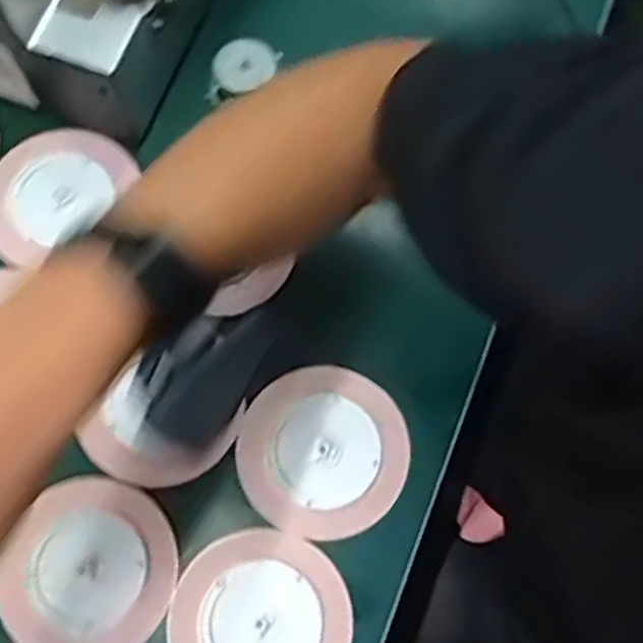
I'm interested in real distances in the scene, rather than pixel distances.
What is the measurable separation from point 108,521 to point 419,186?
0.883ft

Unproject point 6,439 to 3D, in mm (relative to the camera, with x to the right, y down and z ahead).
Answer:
(-104, 39, 258)

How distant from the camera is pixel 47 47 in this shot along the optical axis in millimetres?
455

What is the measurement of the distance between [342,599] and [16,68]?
0.38 metres

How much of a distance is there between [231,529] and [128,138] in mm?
261

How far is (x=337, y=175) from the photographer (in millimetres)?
344

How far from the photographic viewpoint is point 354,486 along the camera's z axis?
458mm

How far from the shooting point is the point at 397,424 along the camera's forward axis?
46.8 cm

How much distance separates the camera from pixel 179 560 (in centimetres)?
44.4

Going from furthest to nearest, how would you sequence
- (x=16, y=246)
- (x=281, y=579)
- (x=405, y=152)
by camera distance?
(x=16, y=246), (x=281, y=579), (x=405, y=152)

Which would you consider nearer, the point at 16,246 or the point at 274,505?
the point at 274,505

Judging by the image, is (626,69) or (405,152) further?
(405,152)

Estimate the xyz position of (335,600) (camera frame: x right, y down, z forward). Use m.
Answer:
(0.008, 0.160, 0.440)

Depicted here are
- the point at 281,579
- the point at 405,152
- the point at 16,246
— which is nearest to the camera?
the point at 405,152

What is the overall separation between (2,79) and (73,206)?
9.0 centimetres

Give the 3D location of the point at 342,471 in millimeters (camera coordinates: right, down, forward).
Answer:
(12, 89, 460)

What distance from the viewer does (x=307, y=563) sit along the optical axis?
1.463 ft

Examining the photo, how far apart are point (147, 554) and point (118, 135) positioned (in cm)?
26.9

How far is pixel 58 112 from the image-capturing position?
20.62 inches

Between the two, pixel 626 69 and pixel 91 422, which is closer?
pixel 626 69

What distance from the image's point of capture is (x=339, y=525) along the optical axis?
1.483ft

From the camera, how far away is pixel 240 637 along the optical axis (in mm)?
432

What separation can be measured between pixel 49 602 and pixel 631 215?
0.37 meters
